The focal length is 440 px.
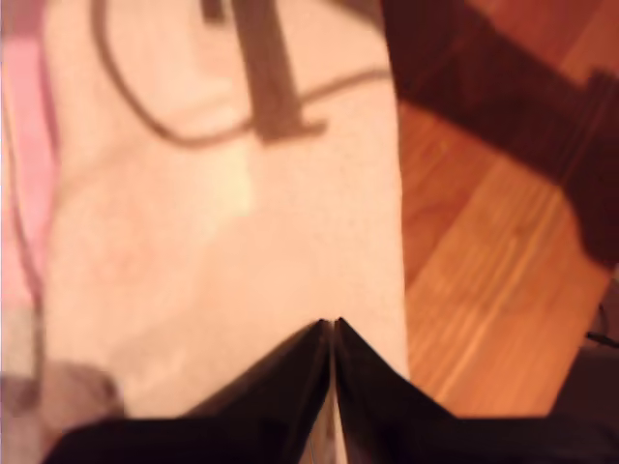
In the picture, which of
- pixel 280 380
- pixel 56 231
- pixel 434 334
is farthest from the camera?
pixel 434 334

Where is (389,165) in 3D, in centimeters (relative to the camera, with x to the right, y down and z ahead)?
(2.3, -2.5, 14.7)

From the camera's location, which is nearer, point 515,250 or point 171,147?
point 171,147

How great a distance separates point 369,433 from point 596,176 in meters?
0.206

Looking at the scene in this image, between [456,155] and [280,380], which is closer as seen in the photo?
[280,380]

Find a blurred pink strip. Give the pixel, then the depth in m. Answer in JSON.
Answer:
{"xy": [29, 164], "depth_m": 0.123}

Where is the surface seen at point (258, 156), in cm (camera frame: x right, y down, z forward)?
(-1.9, -2.7, 13.8)

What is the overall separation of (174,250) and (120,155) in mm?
32

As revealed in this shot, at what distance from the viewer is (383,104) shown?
0.149 metres

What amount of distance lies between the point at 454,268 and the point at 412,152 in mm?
51

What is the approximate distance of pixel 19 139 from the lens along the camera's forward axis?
12.2 cm

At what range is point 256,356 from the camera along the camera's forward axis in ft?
0.425

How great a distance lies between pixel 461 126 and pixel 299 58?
8.6 centimetres

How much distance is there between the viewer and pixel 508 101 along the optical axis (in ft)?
0.675

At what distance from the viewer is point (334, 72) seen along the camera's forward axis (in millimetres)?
144

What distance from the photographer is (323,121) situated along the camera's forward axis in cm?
14.1

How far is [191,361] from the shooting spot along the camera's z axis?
0.418ft

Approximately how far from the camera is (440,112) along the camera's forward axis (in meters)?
0.190
